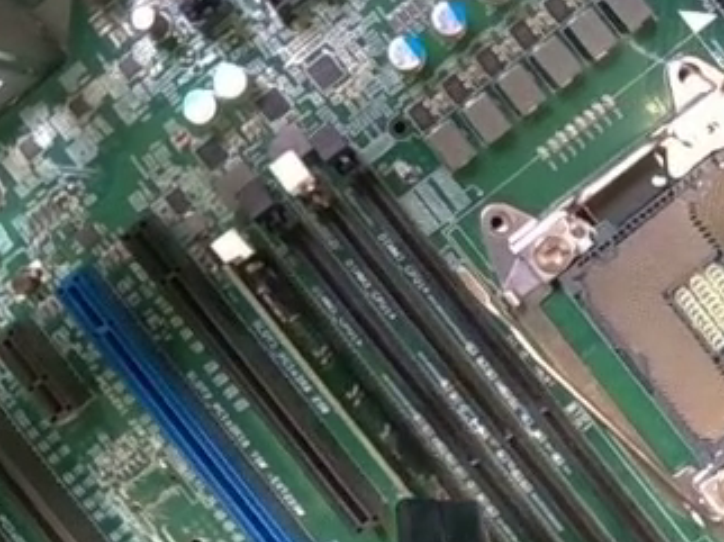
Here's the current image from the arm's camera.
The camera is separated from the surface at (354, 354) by 9in.
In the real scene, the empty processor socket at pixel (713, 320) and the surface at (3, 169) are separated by 7in, point to point.
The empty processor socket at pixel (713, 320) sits 8in from the camera.
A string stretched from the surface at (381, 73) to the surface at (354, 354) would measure 3in.
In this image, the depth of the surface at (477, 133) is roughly 8in.
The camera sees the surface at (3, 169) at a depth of 9in.
